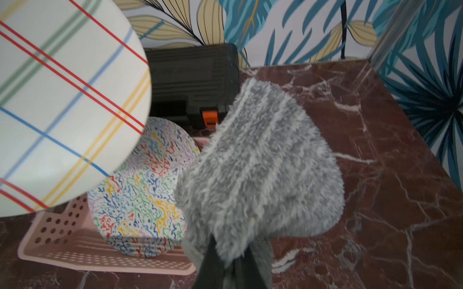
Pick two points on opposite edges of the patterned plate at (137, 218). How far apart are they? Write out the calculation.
Real size ≈ 24.8 cm
Opposite edges: (111, 245), (195, 143)
Size in the image = √((195 − 111)² + (245 − 143)²) = 132 px
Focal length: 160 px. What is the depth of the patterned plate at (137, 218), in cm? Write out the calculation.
Depth = focal length × real size ÷ size in the image = 160 × 24.8 ÷ 132 = 30.1 cm
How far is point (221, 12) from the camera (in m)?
0.47
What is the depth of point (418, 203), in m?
0.31
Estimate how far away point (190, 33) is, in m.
0.52
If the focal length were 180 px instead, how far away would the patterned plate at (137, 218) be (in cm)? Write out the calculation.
Depth = focal length × real size ÷ size in the image = 180 × 24.8 ÷ 132 = 33.8 cm
